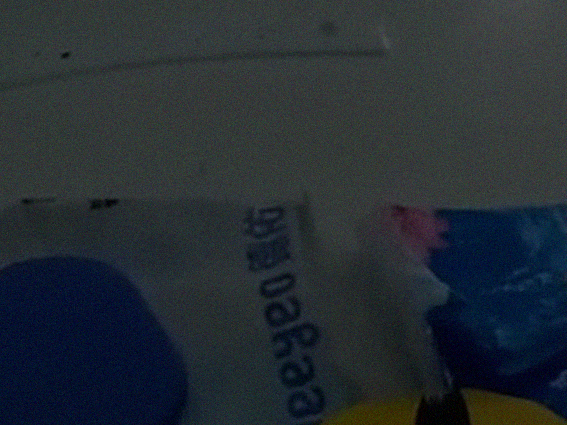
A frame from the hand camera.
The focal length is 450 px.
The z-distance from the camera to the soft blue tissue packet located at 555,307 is 119 mm.
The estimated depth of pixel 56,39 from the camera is 321 mm.
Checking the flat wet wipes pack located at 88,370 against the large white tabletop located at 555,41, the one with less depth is the flat wet wipes pack.
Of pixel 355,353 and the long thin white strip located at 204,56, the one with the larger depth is the long thin white strip located at 204,56.
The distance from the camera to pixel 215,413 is 124 mm.
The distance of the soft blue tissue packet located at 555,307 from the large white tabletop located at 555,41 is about 305 mm.
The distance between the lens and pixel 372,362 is 138 mm.
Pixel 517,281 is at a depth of 132 mm.
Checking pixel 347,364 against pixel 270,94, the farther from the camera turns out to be pixel 270,94.
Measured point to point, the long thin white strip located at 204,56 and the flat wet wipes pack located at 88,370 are 213 mm apart.
